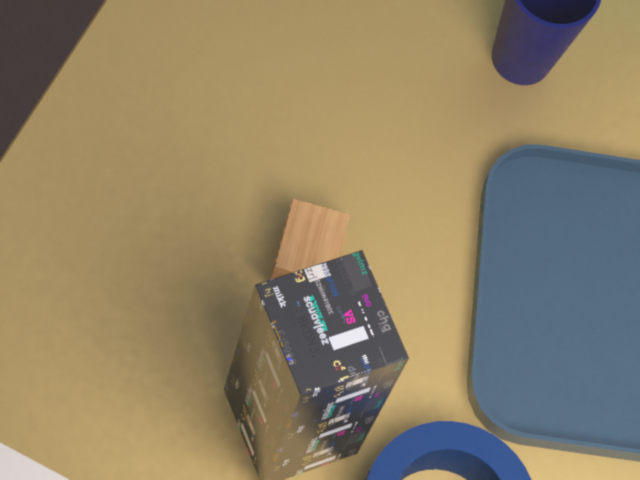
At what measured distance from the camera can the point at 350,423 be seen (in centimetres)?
123.9

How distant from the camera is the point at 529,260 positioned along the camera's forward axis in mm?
1397

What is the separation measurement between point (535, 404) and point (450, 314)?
0.284ft

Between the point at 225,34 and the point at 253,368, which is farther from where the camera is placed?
the point at 225,34

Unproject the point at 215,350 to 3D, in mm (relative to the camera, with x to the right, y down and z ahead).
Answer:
(-71, 75, 1340)

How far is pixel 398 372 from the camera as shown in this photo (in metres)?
1.169

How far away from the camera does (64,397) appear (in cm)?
131.3

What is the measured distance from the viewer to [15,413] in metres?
1.304

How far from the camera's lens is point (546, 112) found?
1.449 m

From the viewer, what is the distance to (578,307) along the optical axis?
138.8cm

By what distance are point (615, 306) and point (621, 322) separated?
12 millimetres

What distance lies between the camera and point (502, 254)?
1.396m

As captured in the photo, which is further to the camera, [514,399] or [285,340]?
[514,399]

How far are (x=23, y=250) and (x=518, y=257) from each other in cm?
34.8

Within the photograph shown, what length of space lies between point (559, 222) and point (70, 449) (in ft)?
1.268

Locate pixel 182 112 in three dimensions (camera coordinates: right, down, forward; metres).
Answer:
(-0.099, -0.091, 1.407)

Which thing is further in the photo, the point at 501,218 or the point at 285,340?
the point at 501,218
